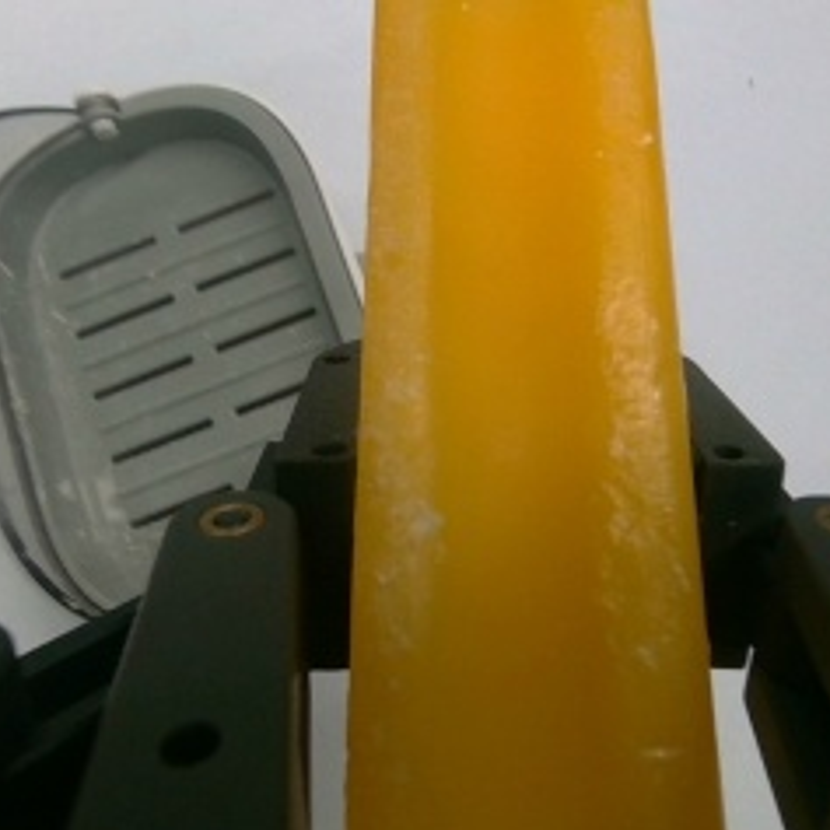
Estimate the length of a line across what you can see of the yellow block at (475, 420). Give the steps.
True size ≈ 3.3 cm
Endpoints: (362, 420), (684, 420)
Apparent size = 684 - 362 = 322 px
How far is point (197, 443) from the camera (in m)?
0.18
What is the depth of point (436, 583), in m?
0.07
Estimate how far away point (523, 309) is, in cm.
7.9
